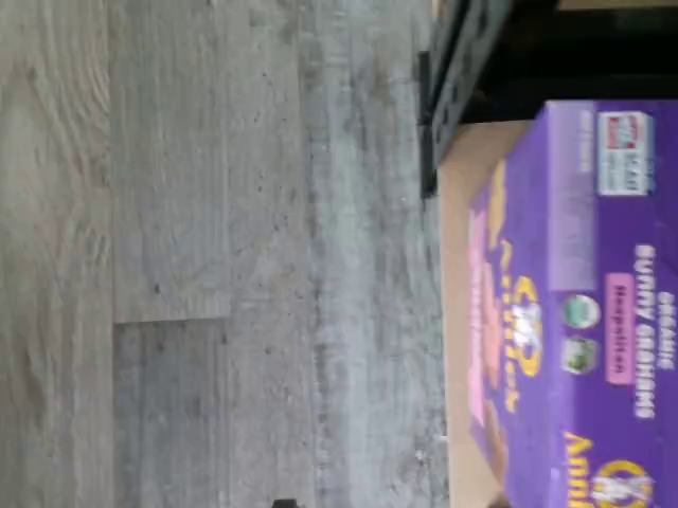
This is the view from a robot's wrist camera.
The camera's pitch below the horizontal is 83 degrees.
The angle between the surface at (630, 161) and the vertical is 88 degrees.
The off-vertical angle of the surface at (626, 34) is 69 degrees.
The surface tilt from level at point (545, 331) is 90 degrees.
